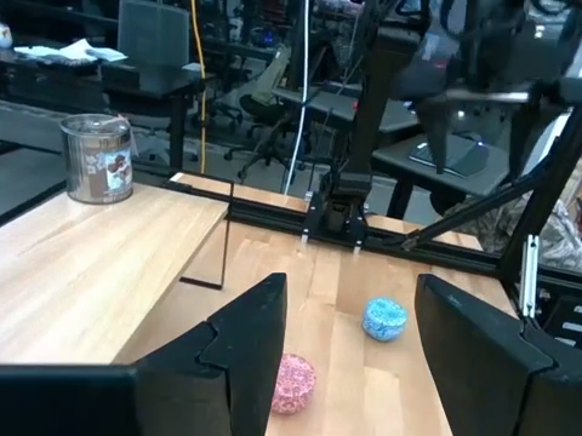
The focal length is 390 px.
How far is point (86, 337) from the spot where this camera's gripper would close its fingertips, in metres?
0.281

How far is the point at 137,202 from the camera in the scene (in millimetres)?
514

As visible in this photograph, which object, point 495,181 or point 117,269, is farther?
point 495,181

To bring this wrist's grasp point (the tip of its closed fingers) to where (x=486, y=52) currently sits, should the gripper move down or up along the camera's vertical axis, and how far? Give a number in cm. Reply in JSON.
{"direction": "up", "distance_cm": 17.3}

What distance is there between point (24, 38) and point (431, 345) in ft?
10.012

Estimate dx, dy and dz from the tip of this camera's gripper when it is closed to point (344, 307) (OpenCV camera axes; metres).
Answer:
(0.071, 0.123, 0.516)

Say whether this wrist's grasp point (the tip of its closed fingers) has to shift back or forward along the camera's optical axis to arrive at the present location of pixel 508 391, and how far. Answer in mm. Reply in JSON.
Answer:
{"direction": "back", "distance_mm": 47}

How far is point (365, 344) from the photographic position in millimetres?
556

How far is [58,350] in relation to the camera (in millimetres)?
300

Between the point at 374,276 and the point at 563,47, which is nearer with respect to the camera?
the point at 563,47

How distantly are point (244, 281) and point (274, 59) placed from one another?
2912 millimetres

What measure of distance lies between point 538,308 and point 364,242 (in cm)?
39.7

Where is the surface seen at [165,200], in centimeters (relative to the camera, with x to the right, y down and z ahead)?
(-16.7, -2.3, 53.4)

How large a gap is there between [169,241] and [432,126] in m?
0.309

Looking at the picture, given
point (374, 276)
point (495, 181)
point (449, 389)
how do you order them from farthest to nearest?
point (495, 181), point (374, 276), point (449, 389)

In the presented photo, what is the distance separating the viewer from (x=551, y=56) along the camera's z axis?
31.2 cm

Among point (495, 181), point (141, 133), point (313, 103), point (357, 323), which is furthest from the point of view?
point (141, 133)

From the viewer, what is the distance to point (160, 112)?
2.192 metres

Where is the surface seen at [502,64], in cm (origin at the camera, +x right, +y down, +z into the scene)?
(18.6, -13.5, 33.4)

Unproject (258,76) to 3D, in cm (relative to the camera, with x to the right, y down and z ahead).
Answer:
(-27.6, -123.3, 346.1)

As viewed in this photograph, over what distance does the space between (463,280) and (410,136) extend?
2.351 feet

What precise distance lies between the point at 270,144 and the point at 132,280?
9.948 feet

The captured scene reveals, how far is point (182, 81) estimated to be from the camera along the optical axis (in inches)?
89.19

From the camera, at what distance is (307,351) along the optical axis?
529 mm

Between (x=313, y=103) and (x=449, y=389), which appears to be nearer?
(x=449, y=389)

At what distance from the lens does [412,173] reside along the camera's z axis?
3.699 ft

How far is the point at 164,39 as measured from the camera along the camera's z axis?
2.833m
